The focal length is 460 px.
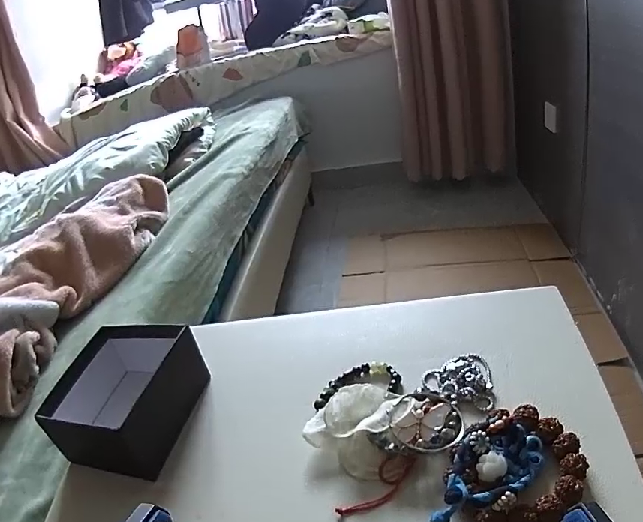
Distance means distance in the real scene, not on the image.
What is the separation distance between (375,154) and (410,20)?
599 mm

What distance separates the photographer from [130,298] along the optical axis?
0.562m

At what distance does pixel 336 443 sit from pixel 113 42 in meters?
2.382

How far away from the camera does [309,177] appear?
5.776 feet

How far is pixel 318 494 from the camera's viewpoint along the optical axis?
268mm

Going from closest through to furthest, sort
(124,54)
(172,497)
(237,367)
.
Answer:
(172,497) → (237,367) → (124,54)

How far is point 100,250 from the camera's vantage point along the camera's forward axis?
0.616 metres

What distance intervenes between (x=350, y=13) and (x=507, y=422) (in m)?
1.875

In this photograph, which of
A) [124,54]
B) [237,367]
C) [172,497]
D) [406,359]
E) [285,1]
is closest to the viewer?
[172,497]

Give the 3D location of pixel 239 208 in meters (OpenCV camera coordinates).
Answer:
(-0.167, -0.111, 0.943)

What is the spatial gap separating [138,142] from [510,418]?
994 millimetres

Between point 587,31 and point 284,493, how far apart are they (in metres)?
1.151

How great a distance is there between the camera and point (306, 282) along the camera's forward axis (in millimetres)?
1356

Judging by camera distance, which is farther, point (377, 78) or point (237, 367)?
point (377, 78)

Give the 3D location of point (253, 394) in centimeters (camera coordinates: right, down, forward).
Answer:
(-5.6, 10.6, 36.3)

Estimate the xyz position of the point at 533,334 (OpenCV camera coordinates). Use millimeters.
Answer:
(174, 55, 350)

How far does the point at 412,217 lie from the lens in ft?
5.185

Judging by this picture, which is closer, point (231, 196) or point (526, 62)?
point (231, 196)

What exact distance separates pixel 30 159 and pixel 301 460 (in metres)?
2.110

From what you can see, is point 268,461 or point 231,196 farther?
point 231,196

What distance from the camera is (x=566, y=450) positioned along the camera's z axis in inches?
9.29

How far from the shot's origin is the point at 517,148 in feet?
5.629

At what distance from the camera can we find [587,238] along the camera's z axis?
107.8cm
